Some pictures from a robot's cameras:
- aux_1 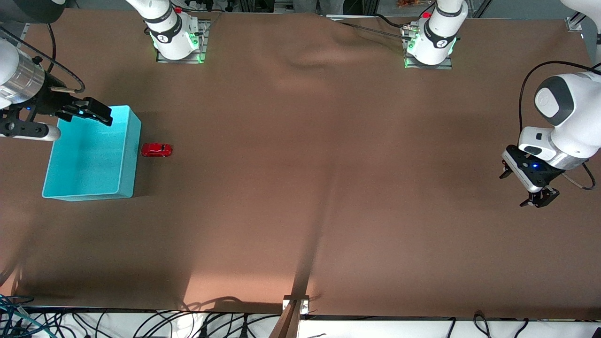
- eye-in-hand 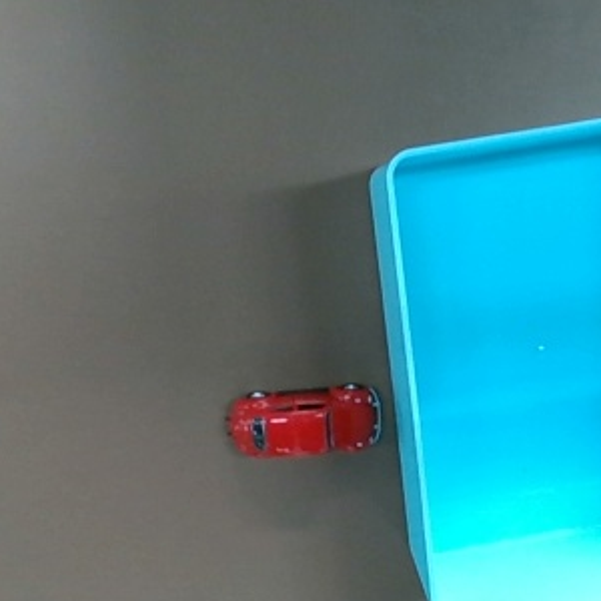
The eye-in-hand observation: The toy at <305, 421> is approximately 4 cm in width.
